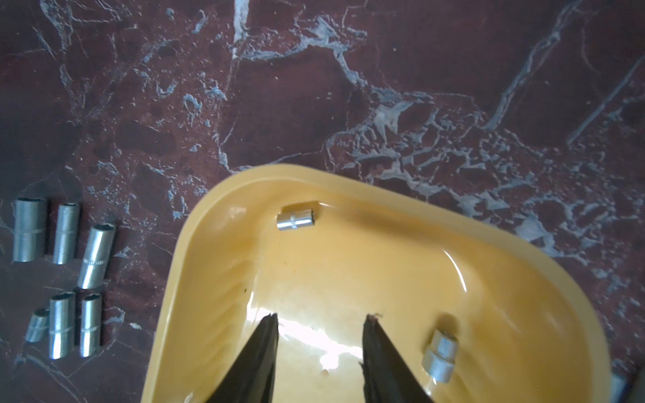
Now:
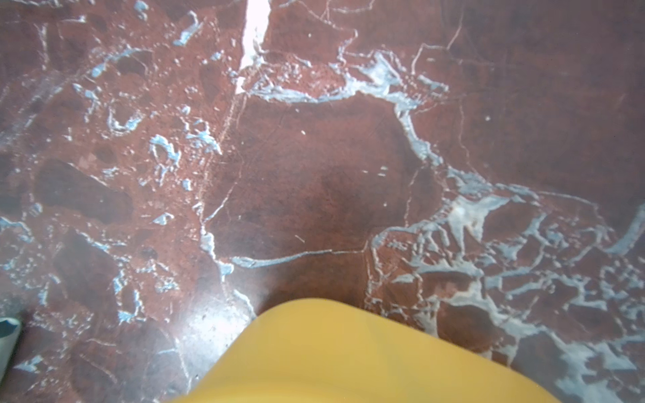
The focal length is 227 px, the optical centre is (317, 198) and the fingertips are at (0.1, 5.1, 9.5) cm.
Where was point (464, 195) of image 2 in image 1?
[383, 104]
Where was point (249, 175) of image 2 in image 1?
[245, 111]
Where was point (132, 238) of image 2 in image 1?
[177, 163]
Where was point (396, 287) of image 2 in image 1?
[344, 172]
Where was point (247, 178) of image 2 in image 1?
[244, 113]
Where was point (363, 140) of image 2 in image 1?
[315, 77]
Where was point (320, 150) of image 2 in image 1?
[288, 88]
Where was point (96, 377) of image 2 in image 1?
[163, 256]
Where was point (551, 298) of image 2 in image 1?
[447, 166]
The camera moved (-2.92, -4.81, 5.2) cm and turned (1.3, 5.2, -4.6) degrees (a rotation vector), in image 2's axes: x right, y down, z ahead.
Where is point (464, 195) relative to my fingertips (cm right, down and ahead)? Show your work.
Same point in image 1: (383, 104)
Lens distortion: small
With the camera's turn undone = (383, 104) rotated by (-1.3, -5.2, 4.6) degrees = (368, 117)
Parallax in x = 368 - 464 = -96 px
Pixels from centre = 368 - 317 = 51 px
Depth = (focal length * move right - pixels from centre * move ahead) / parallax = (227 * (-2.92) - 51 * 5.2) / (-96) = (-662.84 - 265.2) / (-96) = -928.04 / (-96) = 9.7 cm
Right of the camera = (x - centre x) * depth / focal length = (464 - 317) * 9.7 / 227 = 6.3 cm
Down from the camera = (y - centre y) * depth / focal length = (195 - 198) * 9.7 / 227 = -0.1 cm
Offset = (right, down, depth) - fingertips = (6.3, -0.1, 9.7) - (0.1, 5.1, 9.5) = (6.2, -5.2, 0.2) cm
Would closing now pinch that exact spot? no
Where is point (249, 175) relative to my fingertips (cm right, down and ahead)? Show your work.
Same point in image 1: (245, 111)
Lens distortion: small, but non-square pixels can throw off triangulation
Depth ~ 10.3 cm
Right of the camera = (x - centre x) * depth / focal length = (249 - 317) * 10.3 / 227 = -3.1 cm
Down from the camera = (y - centre y) * depth / focal length = (175 - 198) * 10.3 / 227 = -1.0 cm
Offset = (right, down, depth) - fingertips = (-3.1, -1.0, 10.3) - (0.1, 5.1, 9.5) = (-3.2, -6.1, 0.8) cm
Would closing now pinch that exact spot? no
